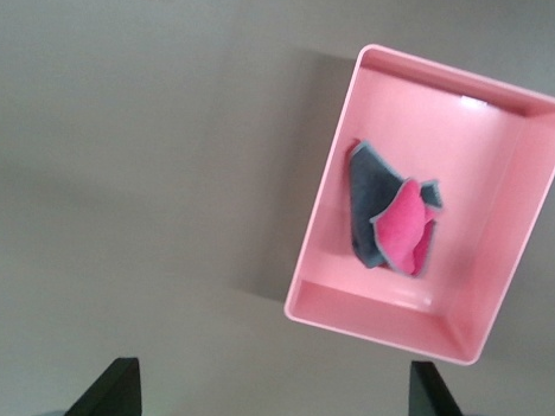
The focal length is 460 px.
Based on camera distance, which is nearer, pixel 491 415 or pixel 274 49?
pixel 274 49

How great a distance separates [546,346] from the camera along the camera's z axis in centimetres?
62.6

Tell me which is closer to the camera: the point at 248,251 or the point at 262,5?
the point at 262,5

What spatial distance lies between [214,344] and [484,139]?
46.8 cm

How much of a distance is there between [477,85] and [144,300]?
0.519 meters

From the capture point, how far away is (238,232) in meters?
0.628

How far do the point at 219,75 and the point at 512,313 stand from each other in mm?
511

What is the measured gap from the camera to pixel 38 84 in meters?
0.603

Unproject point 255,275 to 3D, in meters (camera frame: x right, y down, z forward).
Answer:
(-0.030, 0.094, 0.641)

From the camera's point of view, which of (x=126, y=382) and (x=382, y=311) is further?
(x=382, y=311)

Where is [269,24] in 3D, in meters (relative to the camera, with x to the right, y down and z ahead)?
(-0.009, -0.224, 0.558)

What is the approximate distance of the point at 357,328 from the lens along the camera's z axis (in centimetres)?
55.2

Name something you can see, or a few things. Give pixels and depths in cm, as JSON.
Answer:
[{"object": "bin", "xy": [544, 191], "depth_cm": 47.9}]

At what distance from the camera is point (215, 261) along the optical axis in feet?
2.105

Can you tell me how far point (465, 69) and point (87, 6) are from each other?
0.471 metres

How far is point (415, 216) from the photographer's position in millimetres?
532

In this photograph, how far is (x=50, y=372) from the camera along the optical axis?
2.332 ft

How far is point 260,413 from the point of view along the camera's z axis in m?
0.696
